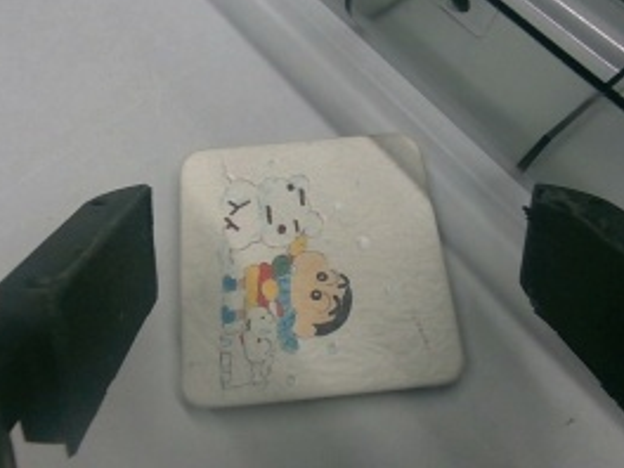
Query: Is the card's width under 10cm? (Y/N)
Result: Y
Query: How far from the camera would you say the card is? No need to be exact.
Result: 11cm
